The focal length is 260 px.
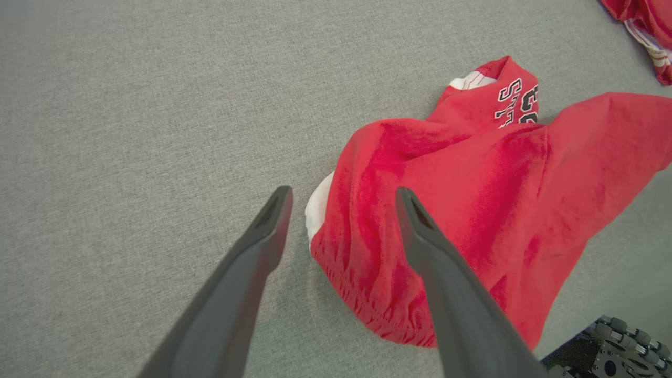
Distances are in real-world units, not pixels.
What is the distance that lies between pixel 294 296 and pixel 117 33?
269mm

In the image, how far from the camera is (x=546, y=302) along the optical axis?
0.640ft

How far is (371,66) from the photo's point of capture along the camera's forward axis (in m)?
0.228

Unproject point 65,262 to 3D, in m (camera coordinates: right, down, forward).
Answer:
(-0.185, 0.056, 0.165)

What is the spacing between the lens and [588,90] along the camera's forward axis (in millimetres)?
257

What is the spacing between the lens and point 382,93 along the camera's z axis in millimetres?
222

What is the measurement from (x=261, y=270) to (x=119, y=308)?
16.1 centimetres

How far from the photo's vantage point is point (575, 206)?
198mm

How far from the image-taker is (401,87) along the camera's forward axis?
8.90 inches

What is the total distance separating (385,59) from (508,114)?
11.3 centimetres

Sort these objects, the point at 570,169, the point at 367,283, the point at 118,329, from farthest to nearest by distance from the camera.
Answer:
the point at 570,169
the point at 118,329
the point at 367,283

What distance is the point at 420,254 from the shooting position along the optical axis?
7.9 centimetres

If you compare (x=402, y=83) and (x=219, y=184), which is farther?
(x=402, y=83)

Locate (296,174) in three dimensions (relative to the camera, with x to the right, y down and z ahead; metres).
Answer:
(-0.030, -0.005, 0.195)

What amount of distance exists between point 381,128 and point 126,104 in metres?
0.201

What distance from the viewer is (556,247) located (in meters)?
0.192

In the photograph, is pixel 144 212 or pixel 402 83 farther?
pixel 402 83

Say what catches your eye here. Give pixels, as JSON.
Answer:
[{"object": "garment", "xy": [472, 210]}]
